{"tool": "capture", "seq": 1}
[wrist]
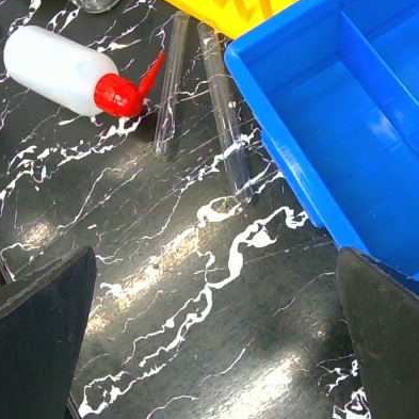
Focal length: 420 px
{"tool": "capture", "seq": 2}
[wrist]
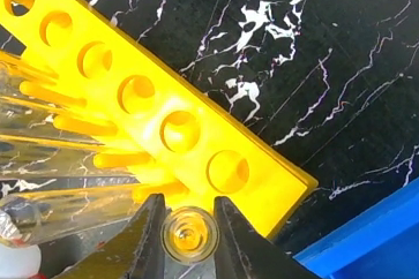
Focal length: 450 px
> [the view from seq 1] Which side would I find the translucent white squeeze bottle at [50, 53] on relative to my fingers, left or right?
Left
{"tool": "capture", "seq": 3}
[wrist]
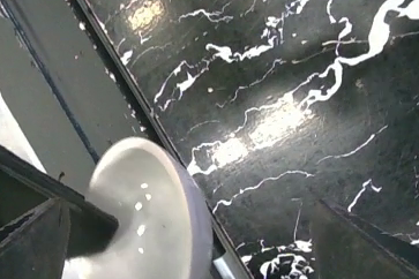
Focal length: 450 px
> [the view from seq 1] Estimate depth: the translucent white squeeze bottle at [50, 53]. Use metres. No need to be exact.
0.38 metres
